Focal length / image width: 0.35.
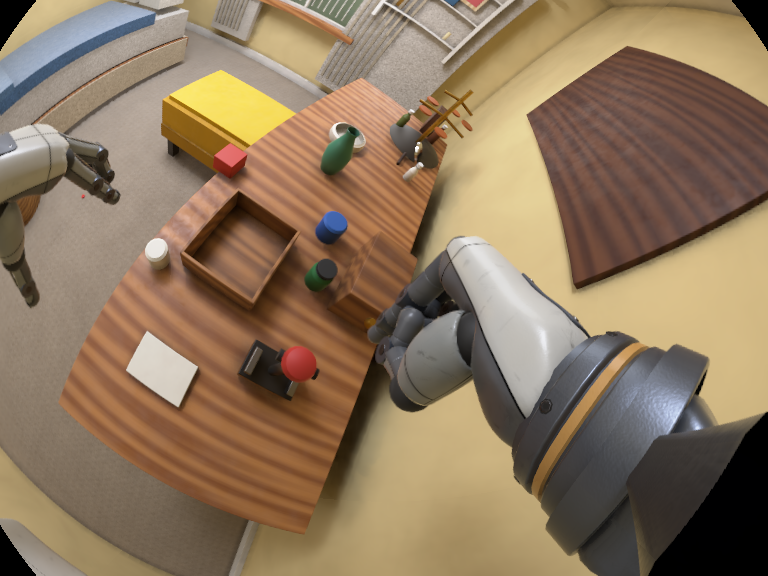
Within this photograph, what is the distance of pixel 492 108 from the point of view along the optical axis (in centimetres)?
158.2

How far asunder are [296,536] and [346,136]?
52.67 inches

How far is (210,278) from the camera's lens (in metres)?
0.494

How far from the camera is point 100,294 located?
86.9cm

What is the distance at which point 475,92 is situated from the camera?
1.851m

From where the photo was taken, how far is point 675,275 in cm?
25.5

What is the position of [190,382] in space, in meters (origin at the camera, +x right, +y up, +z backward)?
(-0.396, -0.193, -0.435)

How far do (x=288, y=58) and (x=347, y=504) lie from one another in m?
3.353

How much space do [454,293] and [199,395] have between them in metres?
0.573

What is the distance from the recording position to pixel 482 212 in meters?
0.926

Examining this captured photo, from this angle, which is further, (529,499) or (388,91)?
(388,91)

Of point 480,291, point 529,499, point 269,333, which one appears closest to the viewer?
point 480,291

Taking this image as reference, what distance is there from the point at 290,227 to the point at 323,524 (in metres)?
0.872

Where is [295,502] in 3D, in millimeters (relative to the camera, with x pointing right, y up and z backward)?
(-202, -490, -463)

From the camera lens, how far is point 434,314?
0.568 feet

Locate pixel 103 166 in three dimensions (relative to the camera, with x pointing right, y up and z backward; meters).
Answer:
(-0.232, 0.100, -0.121)

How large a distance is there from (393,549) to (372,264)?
657 millimetres

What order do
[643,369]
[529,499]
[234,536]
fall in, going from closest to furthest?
[643,369]
[529,499]
[234,536]

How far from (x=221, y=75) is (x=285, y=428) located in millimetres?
1941

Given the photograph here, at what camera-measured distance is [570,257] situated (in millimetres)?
466

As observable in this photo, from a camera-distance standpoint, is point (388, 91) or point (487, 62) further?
point (388, 91)

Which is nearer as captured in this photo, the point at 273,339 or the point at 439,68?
the point at 273,339

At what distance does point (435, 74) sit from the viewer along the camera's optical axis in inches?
67.93
